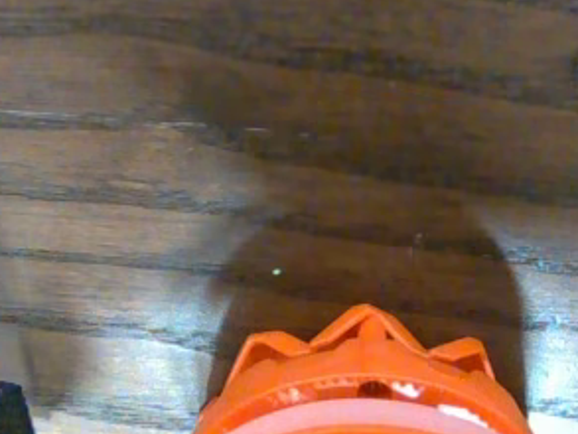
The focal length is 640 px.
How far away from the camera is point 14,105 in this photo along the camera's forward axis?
83 millimetres

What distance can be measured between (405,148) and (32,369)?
66 millimetres

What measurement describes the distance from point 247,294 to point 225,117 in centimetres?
2.6

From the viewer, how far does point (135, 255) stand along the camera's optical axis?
0.09 m

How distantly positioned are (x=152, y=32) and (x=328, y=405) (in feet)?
0.16

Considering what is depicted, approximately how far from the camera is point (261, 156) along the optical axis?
0.08 m

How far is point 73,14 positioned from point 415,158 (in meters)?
0.04

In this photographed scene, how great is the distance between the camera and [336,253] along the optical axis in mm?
88

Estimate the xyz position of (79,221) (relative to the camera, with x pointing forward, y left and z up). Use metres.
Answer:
(0.089, 0.028, -0.001)

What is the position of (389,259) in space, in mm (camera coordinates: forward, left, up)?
(88, -14, -6)

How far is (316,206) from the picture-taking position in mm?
85

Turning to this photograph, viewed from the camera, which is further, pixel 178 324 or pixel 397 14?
pixel 178 324

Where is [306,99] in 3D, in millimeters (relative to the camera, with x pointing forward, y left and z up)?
(79, -2, 15)

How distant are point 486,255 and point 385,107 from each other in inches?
0.99

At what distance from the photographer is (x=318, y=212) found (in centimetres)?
8.5

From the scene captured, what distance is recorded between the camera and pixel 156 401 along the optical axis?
102 millimetres

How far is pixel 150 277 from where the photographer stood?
92 millimetres

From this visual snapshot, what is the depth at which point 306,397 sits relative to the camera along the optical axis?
77 millimetres
